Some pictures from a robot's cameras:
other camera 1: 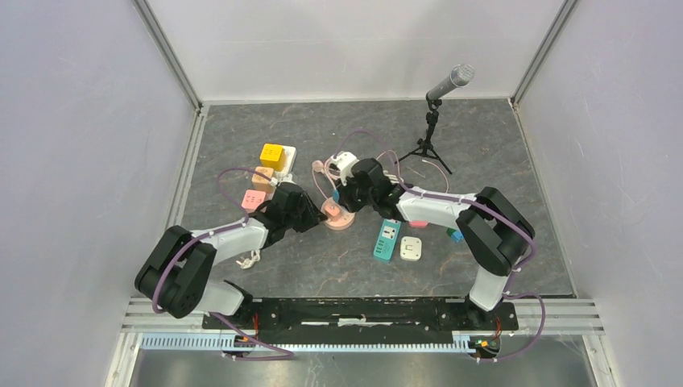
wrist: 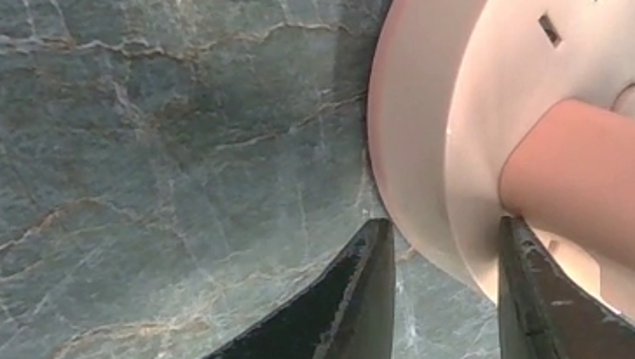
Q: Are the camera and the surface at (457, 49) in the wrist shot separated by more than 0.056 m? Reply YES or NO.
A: YES.
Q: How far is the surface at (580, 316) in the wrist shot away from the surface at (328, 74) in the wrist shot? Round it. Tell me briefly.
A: Around 0.08 m, point to point.
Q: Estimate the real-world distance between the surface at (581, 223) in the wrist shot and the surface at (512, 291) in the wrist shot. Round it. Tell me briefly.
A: ~0.03 m
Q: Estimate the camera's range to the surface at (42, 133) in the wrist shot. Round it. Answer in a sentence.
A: Its depth is about 0.13 m.
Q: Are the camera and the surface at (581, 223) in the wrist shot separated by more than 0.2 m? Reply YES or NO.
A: NO.
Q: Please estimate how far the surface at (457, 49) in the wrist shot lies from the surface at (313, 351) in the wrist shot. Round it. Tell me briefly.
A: Roughly 0.06 m.
